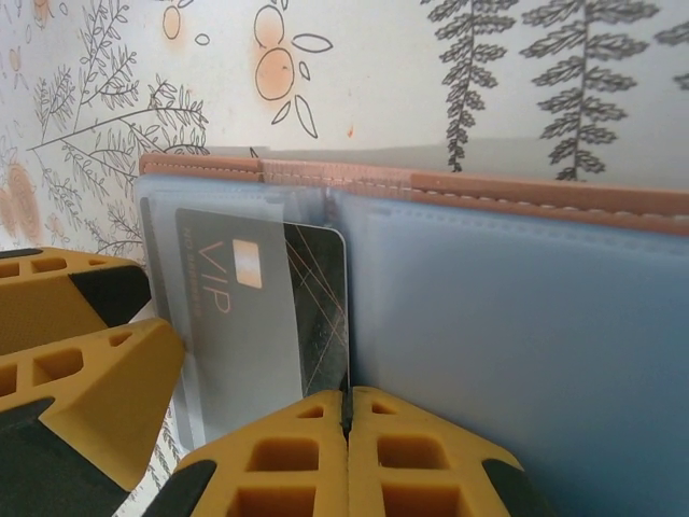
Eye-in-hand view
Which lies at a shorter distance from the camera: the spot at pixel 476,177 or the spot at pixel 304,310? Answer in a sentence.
The spot at pixel 476,177 is nearer.

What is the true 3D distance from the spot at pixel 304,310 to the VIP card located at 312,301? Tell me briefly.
Estimated: 0.4cm.

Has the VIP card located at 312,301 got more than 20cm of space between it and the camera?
Nope.

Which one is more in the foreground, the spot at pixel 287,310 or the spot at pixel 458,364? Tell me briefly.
Looks like the spot at pixel 458,364.

